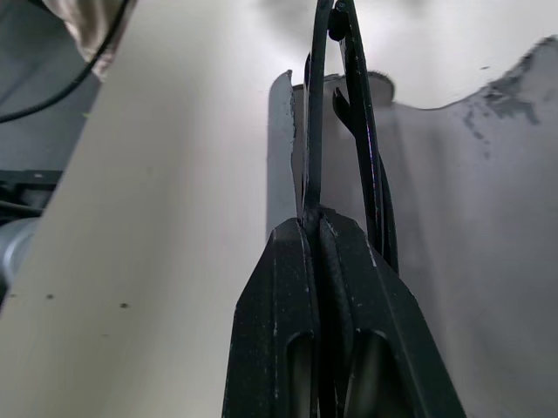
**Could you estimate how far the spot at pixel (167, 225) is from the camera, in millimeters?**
166 millimetres

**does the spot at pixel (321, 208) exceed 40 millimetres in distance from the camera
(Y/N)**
Y

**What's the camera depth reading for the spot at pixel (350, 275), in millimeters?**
64 millimetres

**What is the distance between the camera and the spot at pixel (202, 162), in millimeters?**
178 millimetres

